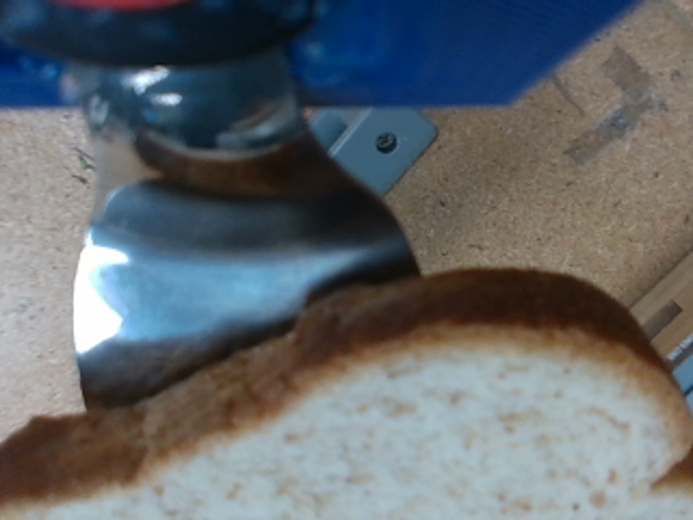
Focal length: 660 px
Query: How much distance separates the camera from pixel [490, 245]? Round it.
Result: 29 centimeters
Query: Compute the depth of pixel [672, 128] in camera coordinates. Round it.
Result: 28 centimeters
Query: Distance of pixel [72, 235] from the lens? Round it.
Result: 28 centimeters
